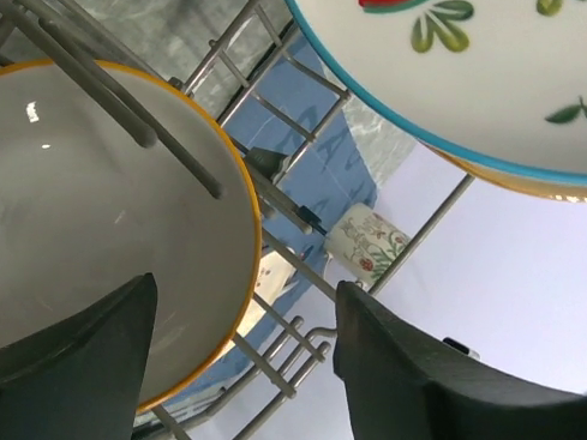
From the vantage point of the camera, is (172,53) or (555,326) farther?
(555,326)

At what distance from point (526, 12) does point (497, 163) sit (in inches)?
2.05

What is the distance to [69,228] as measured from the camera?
157 mm

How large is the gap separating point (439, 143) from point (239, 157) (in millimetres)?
63

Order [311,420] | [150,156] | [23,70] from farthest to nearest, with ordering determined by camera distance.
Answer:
1. [311,420]
2. [150,156]
3. [23,70]

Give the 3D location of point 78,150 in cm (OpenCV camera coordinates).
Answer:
(-7.2, -2.3, 15.2)

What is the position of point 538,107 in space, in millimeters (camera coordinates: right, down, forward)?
(73, -34, 145)

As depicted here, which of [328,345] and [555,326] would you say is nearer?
[328,345]

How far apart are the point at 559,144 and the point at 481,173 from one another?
0.02 m

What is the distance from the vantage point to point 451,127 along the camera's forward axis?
14.5cm

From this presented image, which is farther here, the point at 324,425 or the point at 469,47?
the point at 324,425

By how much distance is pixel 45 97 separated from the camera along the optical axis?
138 millimetres

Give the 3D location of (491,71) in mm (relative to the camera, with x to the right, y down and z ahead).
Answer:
(61, -46, 149)

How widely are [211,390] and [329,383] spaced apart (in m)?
0.21

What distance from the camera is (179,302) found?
0.16 meters

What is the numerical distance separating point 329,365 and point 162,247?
74.5 centimetres

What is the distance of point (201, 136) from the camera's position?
15.2 centimetres

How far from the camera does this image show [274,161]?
25.8cm

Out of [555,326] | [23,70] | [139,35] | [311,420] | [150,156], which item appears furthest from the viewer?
[311,420]

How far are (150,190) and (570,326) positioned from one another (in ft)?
2.67

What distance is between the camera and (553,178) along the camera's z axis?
13.4cm

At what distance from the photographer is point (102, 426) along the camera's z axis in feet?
0.31

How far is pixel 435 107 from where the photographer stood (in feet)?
0.48
